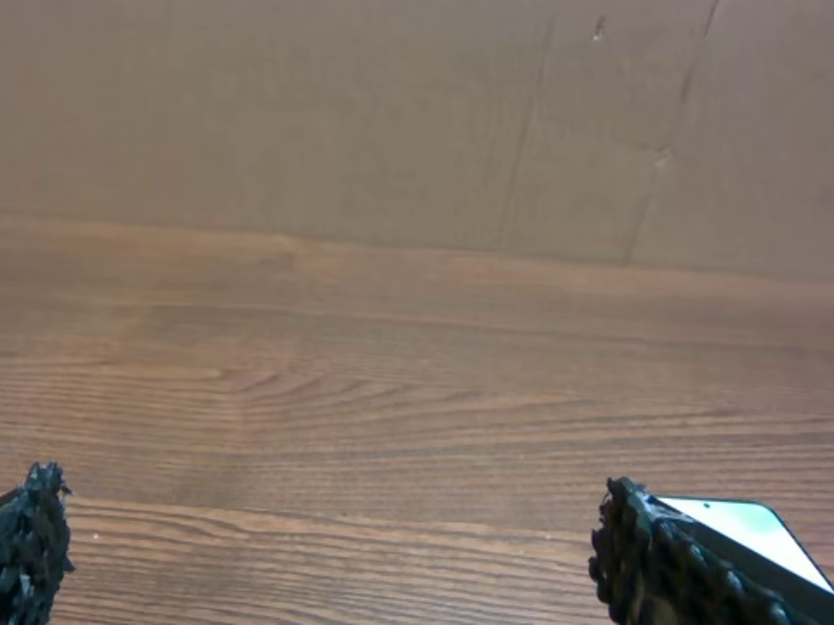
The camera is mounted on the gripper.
- Can you tell how far the phone at (742, 519) is from the camera? Reply in plain English.
- Depth: 12.0 in.
- side-to-side offset of the phone at (742, 519) from fingertips
Reply in plain English.
- Estimate: 8.6 in to the right.
- In the tool frame, what's the up-or-down component of the offset to the phone at (742, 519) from the tool axis? Reply in plain English.
- That's 6.4 in down, gripper frame.
